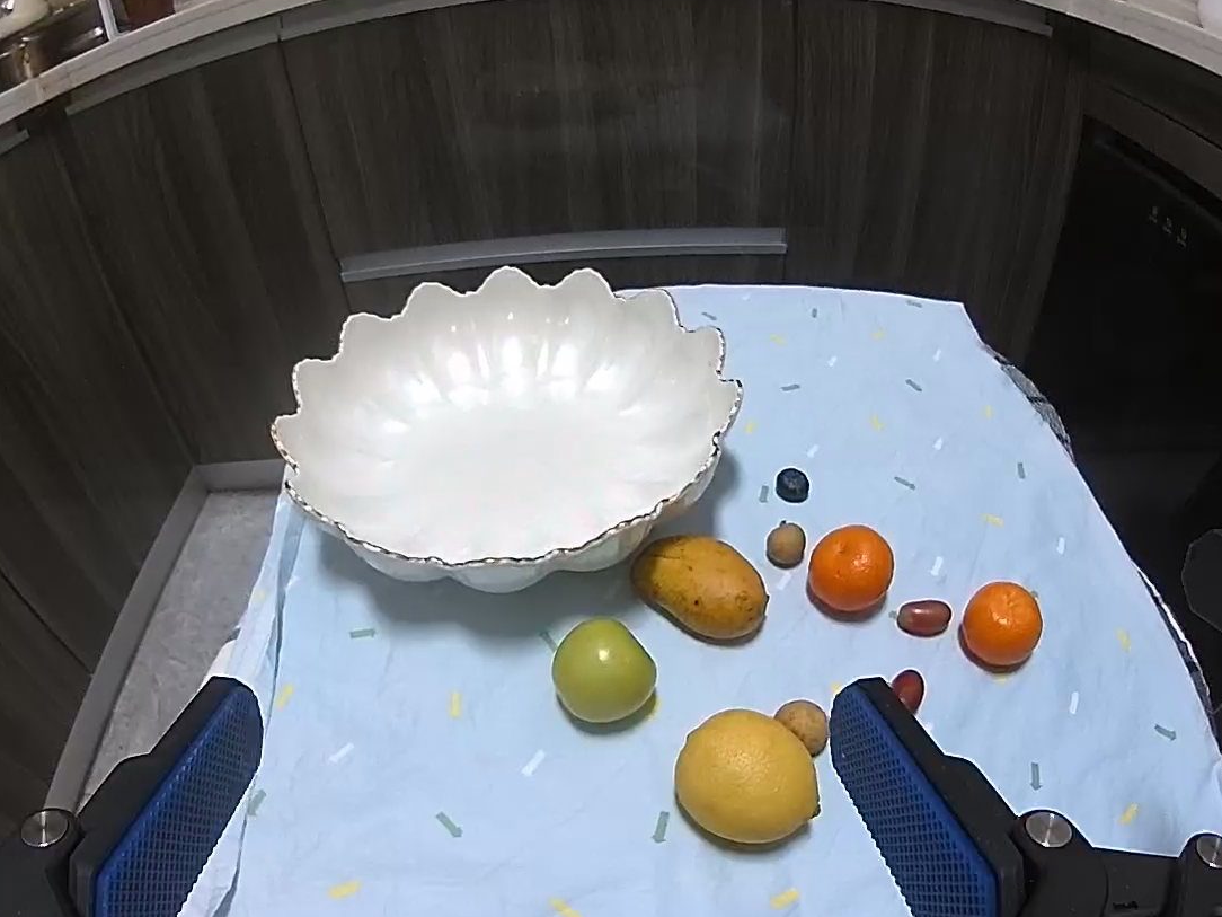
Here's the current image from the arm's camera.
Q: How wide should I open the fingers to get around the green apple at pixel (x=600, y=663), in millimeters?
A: 44mm.
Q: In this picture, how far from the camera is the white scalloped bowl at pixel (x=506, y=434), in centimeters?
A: 47.6cm.
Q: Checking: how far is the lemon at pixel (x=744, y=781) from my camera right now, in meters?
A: 0.246m.
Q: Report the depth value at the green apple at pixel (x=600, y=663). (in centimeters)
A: 30.1cm.
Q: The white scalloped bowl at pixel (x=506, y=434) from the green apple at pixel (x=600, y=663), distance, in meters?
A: 0.215m.
